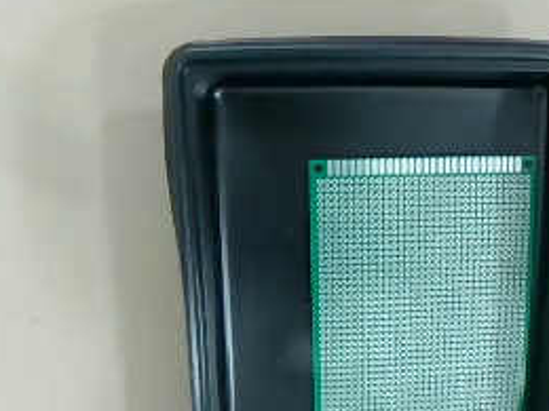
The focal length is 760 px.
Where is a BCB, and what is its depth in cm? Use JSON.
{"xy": [421, 319], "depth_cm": 26.4}
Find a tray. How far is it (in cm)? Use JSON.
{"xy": [195, 300], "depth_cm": 23.1}
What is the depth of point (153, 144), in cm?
24.8
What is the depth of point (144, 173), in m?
0.251
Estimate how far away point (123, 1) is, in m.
0.235
